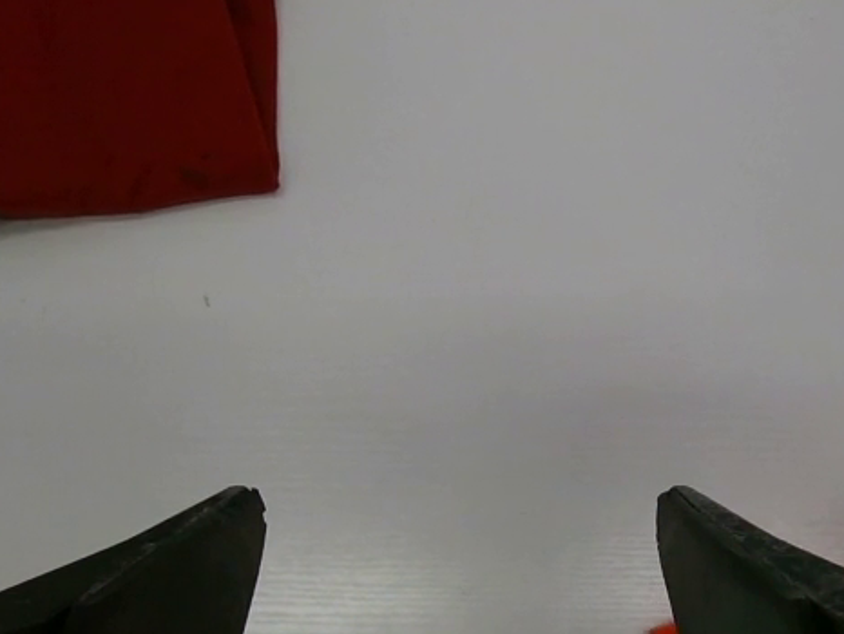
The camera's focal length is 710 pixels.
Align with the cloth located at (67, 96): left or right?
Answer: left
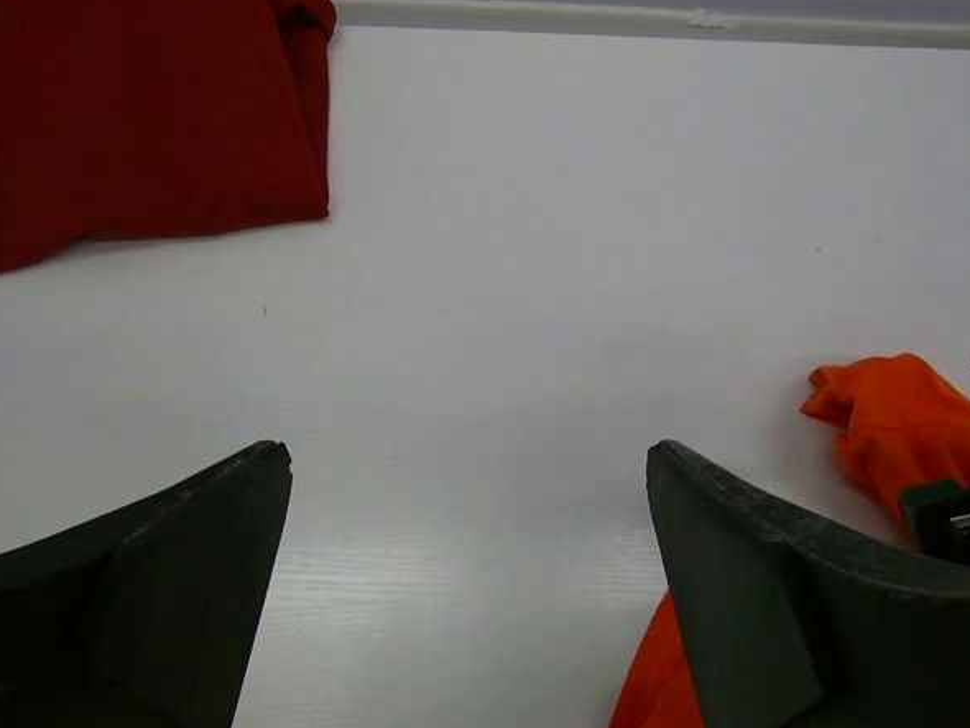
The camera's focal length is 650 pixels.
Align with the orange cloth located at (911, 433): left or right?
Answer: right
